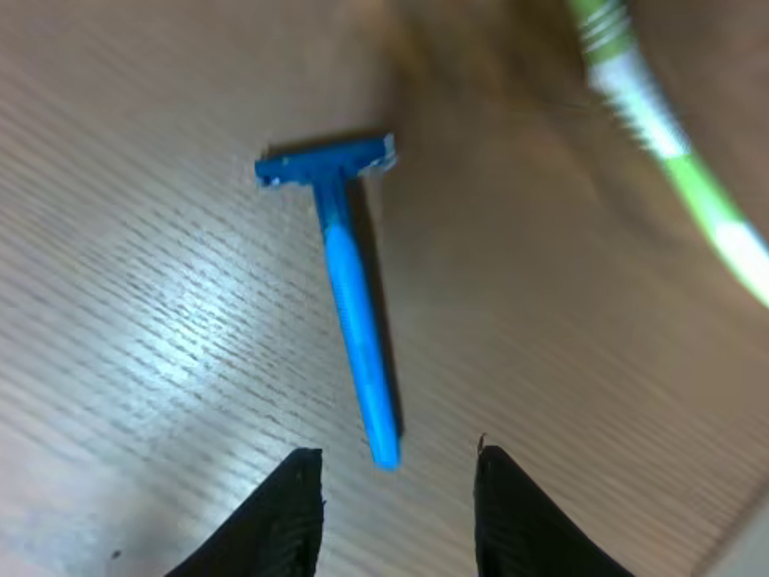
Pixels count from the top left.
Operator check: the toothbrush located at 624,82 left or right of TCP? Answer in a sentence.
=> Compared with the jaws, the toothbrush located at 624,82 is off to the right.
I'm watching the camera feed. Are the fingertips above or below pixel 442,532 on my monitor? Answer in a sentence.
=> In the photo, the fingertips are above pixel 442,532.
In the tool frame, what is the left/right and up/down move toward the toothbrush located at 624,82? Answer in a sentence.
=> Aligning the claw with the toothbrush located at 624,82 in the end effector's frame takes 7.5 centimeters to the right and 5.9 centimeters up.
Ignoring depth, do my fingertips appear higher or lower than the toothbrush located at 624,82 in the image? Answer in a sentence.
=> In the image, the fingertips appear lower than the toothbrush located at 624,82.
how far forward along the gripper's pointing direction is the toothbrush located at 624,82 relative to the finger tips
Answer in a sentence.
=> The fingertips would come level with the toothbrush located at 624,82 after a forward move of 10.4 centimeters.
